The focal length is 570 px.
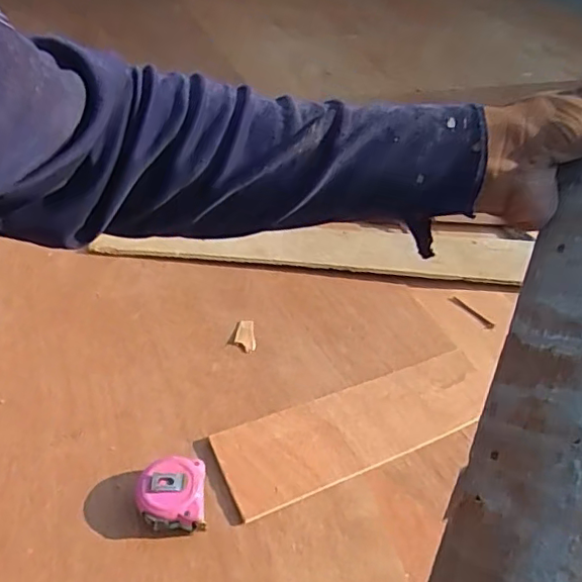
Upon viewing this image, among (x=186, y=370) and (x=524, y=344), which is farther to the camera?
(x=186, y=370)

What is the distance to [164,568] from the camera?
1.730 feet

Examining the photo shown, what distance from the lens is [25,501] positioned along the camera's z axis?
557 millimetres

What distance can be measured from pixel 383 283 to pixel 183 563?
0.46 metres

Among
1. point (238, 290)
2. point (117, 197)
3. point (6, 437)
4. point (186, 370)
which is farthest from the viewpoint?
point (238, 290)

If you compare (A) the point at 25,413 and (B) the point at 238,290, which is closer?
(A) the point at 25,413

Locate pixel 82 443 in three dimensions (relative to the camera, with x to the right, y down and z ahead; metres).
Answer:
(-0.222, 0.162, 0.610)

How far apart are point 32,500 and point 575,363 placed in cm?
50.4

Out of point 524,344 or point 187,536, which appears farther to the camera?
point 187,536

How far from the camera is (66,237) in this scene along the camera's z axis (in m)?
0.32

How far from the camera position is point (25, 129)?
241mm

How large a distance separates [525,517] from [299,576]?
298 mm

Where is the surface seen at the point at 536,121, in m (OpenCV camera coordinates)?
(0.139, -0.096, 0.325)

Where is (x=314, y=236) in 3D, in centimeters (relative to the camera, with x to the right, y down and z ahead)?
(3.5, -8.0, 85.1)

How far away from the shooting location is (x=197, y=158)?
0.31 metres

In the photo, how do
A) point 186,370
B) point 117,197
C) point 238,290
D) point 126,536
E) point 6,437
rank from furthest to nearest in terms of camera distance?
point 238,290 > point 186,370 > point 6,437 > point 126,536 > point 117,197

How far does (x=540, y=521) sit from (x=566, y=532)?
0.55 inches

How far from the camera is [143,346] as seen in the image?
2.335 ft

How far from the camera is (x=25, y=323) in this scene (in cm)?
72.2

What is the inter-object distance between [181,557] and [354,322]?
0.36m

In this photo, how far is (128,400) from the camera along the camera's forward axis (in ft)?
2.14

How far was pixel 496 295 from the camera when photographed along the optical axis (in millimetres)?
815

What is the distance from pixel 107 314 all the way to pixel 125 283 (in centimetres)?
5.6
